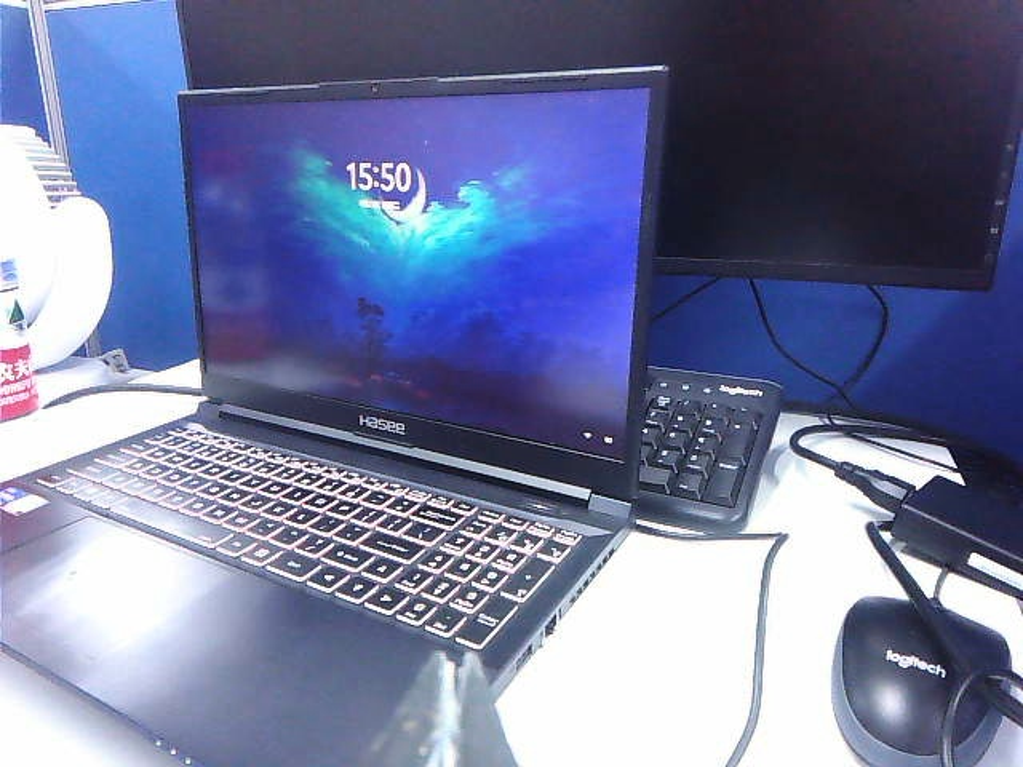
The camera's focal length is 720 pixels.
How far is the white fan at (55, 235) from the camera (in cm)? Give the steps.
Physical size ~ 21.1 cm
Endpoints: (55, 154), (55, 363)
Size in the image = 363 - 154 = 209 px
Depth = focal length * physical size / size in the image = 720 * 21.1 / 209 = 72.7 cm
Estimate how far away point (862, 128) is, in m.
0.452
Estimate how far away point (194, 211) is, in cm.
53.9
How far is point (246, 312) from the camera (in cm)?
53.4
